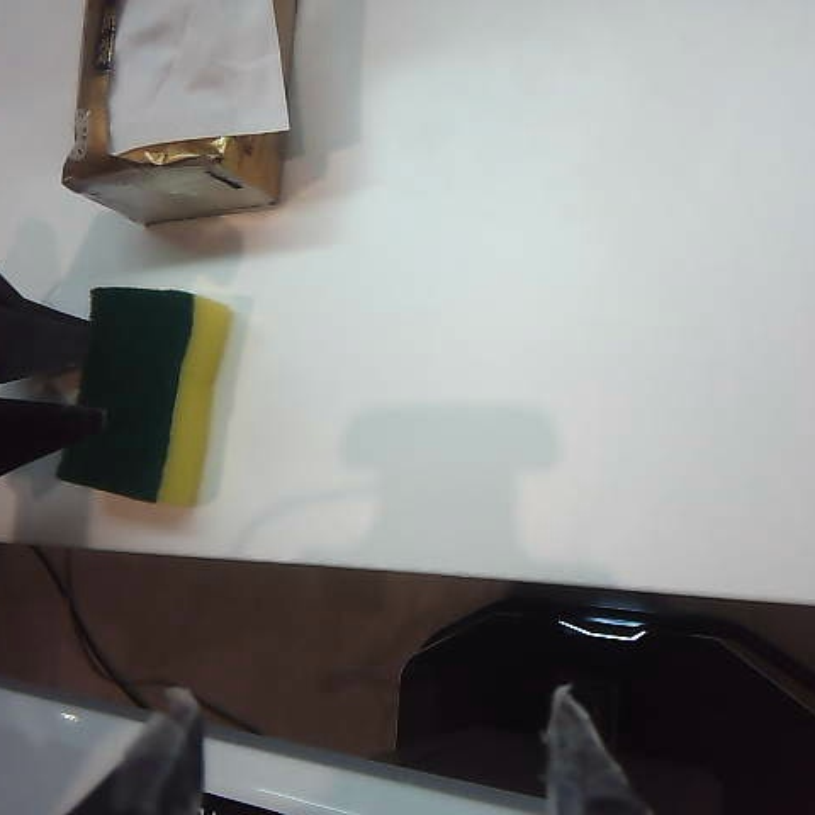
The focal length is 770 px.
**Question:** Estimate how much forward motion is left before the fingertips draw level with the sponge. A rough figure will do. Say it as you would aloud.
**Answer:** Twenty-seven centimetres

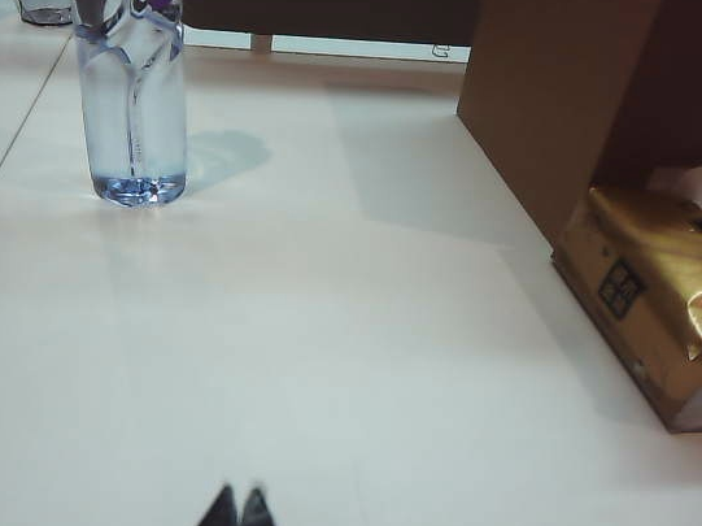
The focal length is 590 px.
**Question:** Estimate how much forward motion is left before the fingertips draw level with the box at pixel x=581, y=98. A rough figure will do. Say it as you would aloud.
**Answer:** Thirty-one centimetres

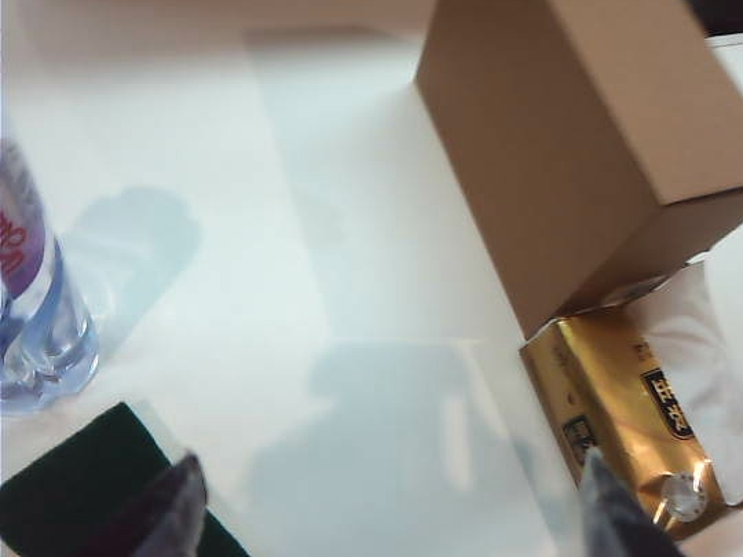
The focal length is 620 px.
**Question:** Estimate how much forward motion is left before the fingertips draw level with the tissue pack at pixel x=607, y=395. A rough figure will do. Say it as you would aloud.
**Answer:** Twenty centimetres

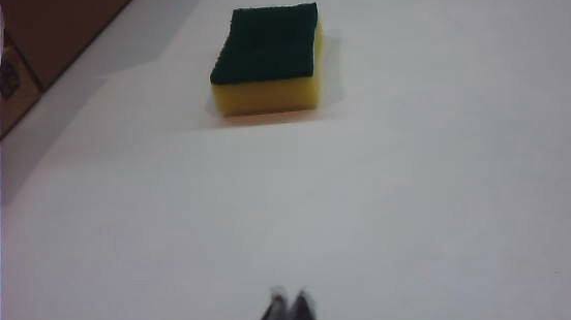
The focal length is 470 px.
**Question:** Estimate how much forward motion is left before the fingertips draw level with the sponge. A rough figure will do. Say it as you would aloud.
**Answer:** Twenty-two centimetres

